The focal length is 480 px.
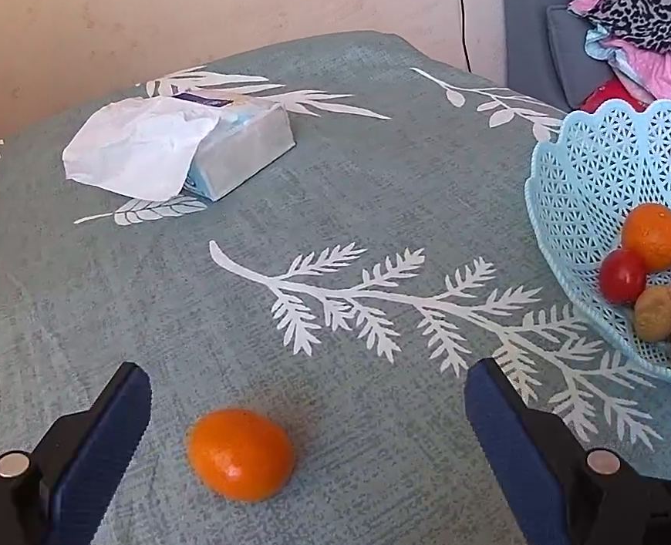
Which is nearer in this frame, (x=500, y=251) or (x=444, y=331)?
(x=444, y=331)

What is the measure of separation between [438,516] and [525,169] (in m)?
0.245

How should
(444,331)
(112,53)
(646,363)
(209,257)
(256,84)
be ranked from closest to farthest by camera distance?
(646,363) < (444,331) < (209,257) < (256,84) < (112,53)

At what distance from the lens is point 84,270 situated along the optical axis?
28.6cm

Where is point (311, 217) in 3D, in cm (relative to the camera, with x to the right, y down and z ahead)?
(-1.5, -3.5, 30.6)

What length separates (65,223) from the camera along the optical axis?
33.4 cm

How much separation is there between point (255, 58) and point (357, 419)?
43.1cm

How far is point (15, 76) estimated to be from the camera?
79.7 cm

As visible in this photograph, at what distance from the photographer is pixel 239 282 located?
27.1 centimetres

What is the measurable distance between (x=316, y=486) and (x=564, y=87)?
1492 mm

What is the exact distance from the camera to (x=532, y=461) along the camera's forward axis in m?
0.080

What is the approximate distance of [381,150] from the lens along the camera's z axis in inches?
13.95

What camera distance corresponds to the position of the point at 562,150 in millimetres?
253

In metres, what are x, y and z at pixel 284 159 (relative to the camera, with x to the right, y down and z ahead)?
(-0.039, -0.087, 0.359)

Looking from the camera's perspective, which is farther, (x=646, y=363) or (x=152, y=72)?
(x=152, y=72)

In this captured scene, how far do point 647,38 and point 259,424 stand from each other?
1.426 metres

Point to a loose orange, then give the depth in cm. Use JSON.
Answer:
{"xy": [241, 453], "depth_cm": 16.7}

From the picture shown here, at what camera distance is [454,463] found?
0.182 metres
